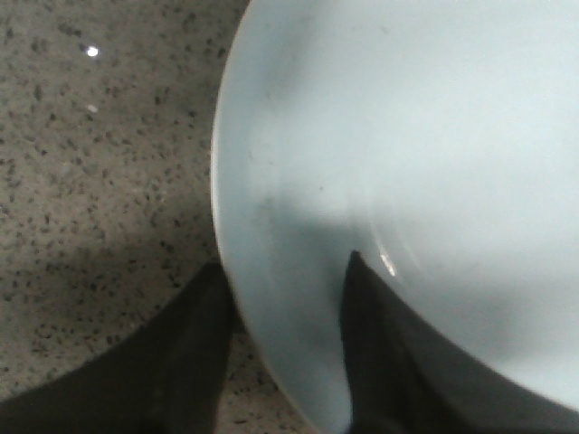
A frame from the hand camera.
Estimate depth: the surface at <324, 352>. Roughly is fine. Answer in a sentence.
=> Looking through the camera, the surface at <324, 352> is about 0.12 metres away.
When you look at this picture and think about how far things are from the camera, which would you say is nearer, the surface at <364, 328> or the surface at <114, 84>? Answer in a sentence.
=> Measured from the camera, the closer of the surface at <364, 328> and the surface at <114, 84> is the surface at <364, 328>.
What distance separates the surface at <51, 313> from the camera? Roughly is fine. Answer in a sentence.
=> The surface at <51, 313> has a depth from the camera of 0.13 metres.
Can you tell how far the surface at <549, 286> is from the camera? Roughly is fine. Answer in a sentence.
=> The depth of the surface at <549, 286> is 0.13 metres.
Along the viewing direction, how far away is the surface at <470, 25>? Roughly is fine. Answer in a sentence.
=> The surface at <470, 25> appears at a camera distance of 0.12 metres.
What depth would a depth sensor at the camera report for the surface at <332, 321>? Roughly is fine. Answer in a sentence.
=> From where the picture was taken, the surface at <332, 321> is about 0.12 metres away.
